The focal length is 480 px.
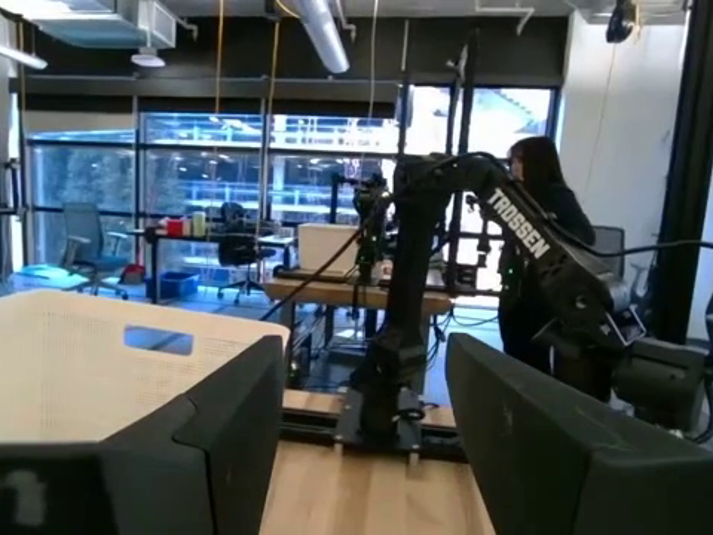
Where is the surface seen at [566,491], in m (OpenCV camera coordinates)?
(0.027, 0.029, 0.063)

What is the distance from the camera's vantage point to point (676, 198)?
0.636m

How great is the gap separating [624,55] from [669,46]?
302 mm

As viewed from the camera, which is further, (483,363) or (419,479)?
(419,479)

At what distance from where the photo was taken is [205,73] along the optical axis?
4651 millimetres

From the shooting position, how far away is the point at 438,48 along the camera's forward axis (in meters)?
4.465

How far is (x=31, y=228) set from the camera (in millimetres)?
4695

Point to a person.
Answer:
(536, 177)

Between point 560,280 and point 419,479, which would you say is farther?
point 419,479

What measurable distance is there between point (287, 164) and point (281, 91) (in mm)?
702

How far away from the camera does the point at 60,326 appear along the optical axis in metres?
0.527

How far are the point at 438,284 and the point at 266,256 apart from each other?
2.028 meters

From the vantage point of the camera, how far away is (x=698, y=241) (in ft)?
2.058

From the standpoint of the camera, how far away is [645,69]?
3.994 m

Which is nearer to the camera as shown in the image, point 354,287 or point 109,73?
point 354,287

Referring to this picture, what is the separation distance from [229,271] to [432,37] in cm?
282.3

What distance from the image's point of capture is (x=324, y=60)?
4.217 meters

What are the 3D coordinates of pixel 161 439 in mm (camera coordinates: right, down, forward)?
(-25, 22, 59)
